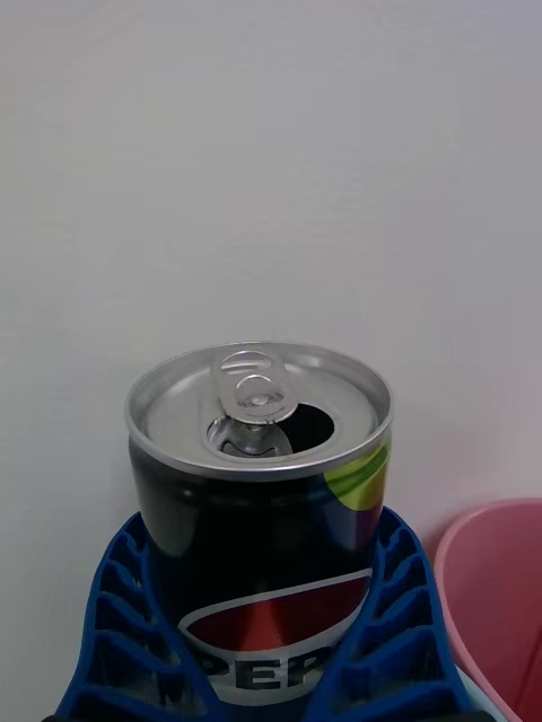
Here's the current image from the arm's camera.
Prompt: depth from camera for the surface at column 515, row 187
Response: 0.209 m.

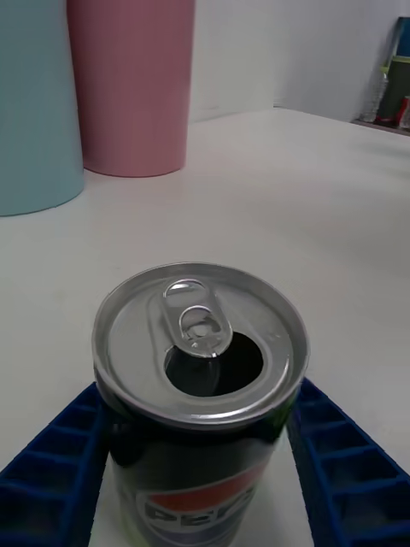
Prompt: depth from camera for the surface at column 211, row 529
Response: 0.099 m.

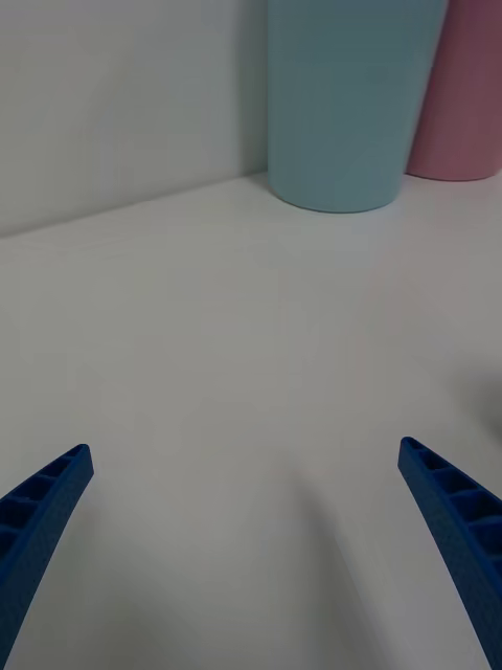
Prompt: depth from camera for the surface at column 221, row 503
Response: 0.203 m.

